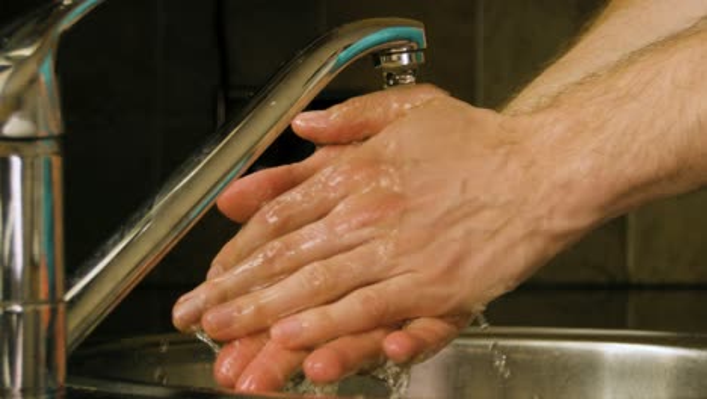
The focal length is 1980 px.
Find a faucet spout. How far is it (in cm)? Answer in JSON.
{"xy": [228, 163], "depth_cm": 92.9}
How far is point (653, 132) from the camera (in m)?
1.07
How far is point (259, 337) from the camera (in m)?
1.08
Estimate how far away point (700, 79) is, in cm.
107.0
